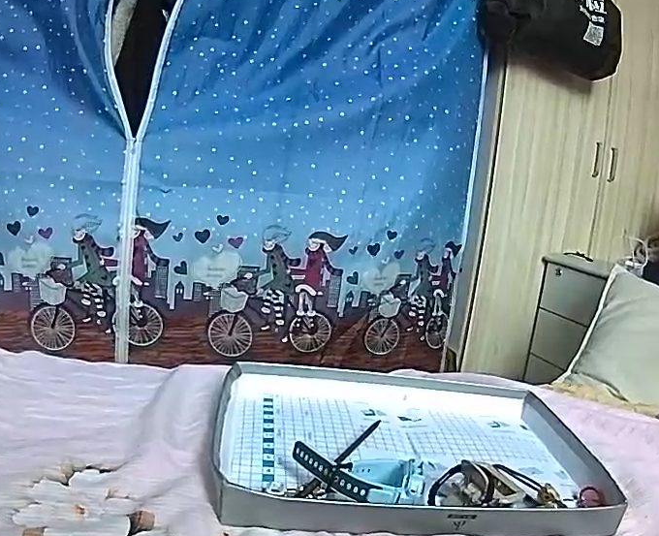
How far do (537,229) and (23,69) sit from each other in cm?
126.1

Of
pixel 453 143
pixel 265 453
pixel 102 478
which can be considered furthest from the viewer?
pixel 453 143

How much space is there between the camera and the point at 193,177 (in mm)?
1147

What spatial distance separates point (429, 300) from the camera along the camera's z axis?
1412 mm

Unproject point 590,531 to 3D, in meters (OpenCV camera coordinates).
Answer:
(0.224, 0.208, 0.429)

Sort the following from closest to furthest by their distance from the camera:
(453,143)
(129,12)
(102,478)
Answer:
1. (102,478)
2. (129,12)
3. (453,143)

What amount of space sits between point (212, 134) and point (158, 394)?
70.9 centimetres

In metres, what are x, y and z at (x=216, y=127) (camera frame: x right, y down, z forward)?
(-0.219, -0.288, 1.160)

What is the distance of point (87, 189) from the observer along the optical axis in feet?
3.559

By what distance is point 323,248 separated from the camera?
1249mm

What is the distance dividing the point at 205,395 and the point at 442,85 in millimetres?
969

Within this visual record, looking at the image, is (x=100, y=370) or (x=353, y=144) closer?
(x=100, y=370)

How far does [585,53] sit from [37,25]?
1.206m

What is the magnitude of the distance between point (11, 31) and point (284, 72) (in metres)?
0.567

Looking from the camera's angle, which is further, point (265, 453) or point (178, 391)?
point (178, 391)

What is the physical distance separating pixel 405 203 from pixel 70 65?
0.757 m

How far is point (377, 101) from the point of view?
1240 mm

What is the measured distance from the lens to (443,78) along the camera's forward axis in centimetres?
129.3

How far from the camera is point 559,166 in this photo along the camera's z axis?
58.83 inches

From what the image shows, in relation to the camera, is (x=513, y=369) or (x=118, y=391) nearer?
(x=118, y=391)

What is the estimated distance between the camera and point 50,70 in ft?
3.426

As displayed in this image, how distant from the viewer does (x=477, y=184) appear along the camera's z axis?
1441 mm

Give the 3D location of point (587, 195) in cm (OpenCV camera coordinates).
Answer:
(70.6, -22.9, 153.6)
